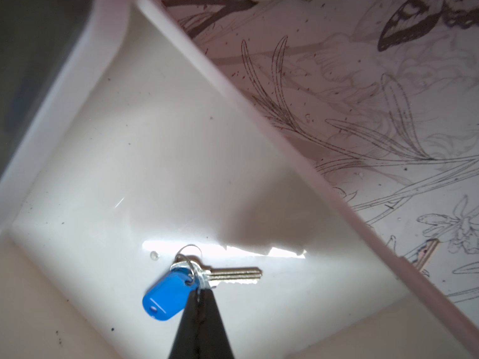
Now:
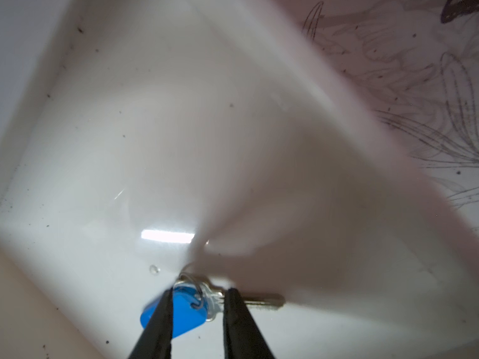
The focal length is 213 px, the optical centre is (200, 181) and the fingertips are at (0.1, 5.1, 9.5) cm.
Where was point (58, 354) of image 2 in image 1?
[69, 341]
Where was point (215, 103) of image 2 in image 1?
[200, 117]
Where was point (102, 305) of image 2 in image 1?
[109, 294]
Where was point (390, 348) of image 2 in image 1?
[347, 307]
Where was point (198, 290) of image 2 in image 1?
[191, 270]
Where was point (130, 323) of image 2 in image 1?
[134, 308]
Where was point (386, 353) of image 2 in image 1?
[344, 312]
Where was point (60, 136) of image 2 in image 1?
[77, 146]
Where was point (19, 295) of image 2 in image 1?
[34, 288]
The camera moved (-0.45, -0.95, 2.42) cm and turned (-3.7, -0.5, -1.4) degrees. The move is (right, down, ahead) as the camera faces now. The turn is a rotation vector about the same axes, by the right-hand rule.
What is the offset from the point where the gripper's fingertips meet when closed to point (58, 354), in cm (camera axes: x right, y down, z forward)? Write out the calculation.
Match in image 1: (69, 341)
Lens distortion: small
Without the rotation = (69, 341) rotated by (3.7, 0.5, 1.4) degrees = (74, 317)
Parallax in y = 317 - 354 = -37 px
Pixels from centre = 317 - 181 = 136 px
Depth = (focal length * move down - pixels from centre * move ahead) / parallax = (213 * (-0.95) - 136 * 2.42) / (-37) = (-202.35 - 329.12) / (-37) = -531.47 / (-37) = 14.4 cm
Right of the camera ~ -9.7 cm
Down from the camera ~ 11.0 cm
Offset = (right, down, depth) - fingertips = (-9.7, 11.0, 14.4) - (0.1, 5.1, 9.5) = (-9.8, 5.9, 4.9) cm
Is that point where the fingertips would close? no
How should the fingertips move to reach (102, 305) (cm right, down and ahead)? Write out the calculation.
Match in image 1: (109, 294)
Lens distortion: small
Without the rotation = (109, 294) rotated by (3.7, 0.5, 1.4) degrees = (111, 274)
Parallax in y = 274 - 305 = -31 px
Pixels from centre = 274 - 181 = 93 px
Depth = (focal length * move down - pixels from centre * move ahead) / parallax = (213 * (-0.95) - 93 * 2.42) / (-31) = (-202.35 - 225.06) / (-31) = -427.41 / (-31) = 13.8 cm
Right of the camera ~ -6.3 cm
Down from the camera ~ 7.5 cm
Offset = (right, down, depth) - fingertips = (-6.3, 7.5, 13.8) - (0.1, 5.1, 9.5) = (-6.4, 2.4, 4.3) cm
Is that point where the fingertips would close? no
